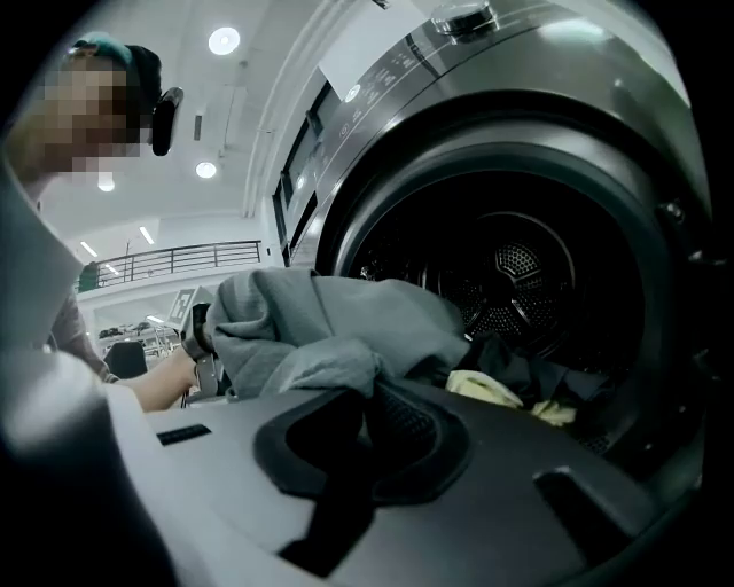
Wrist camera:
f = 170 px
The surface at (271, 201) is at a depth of 427 cm.
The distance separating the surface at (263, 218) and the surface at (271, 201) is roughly 55 cm.
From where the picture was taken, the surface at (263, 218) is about 430 cm away.
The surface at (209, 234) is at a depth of 379 cm.
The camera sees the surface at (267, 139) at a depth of 277 cm.
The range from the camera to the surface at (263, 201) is 416 cm.
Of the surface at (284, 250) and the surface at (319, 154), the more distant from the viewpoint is the surface at (284, 250).
